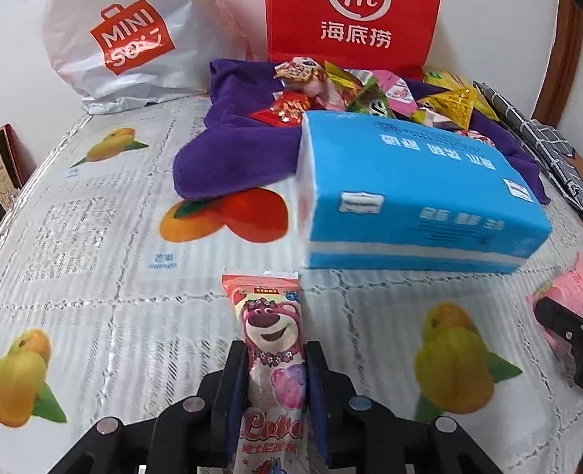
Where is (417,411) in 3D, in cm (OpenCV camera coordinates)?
(5.9, 7.6, 10.2)

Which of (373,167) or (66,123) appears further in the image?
(66,123)

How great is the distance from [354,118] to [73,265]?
0.197m

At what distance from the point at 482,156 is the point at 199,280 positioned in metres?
0.188

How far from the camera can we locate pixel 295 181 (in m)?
0.202

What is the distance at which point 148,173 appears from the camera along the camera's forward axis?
0.693ft

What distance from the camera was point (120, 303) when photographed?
0.432 ft

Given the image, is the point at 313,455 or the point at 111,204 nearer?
the point at 313,455

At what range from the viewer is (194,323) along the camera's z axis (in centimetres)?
12.9

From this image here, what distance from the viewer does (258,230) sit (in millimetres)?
171

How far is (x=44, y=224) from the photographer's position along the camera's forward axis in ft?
0.560

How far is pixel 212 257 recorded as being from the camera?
0.514 feet

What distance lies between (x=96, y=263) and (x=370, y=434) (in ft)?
0.566

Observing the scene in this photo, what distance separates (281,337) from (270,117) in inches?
7.66

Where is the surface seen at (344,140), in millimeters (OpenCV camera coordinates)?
(27, -49, 137)

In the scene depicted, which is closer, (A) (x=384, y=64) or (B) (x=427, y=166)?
(B) (x=427, y=166)

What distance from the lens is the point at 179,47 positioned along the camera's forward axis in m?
0.268

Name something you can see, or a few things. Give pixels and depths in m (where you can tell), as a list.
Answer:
- pink bear-print candy packet (274,369): 0.097 m
- blue tissue pack (413,196): 0.117 m
- red paper bag (353,6)
- white Miniso bag (125,38)
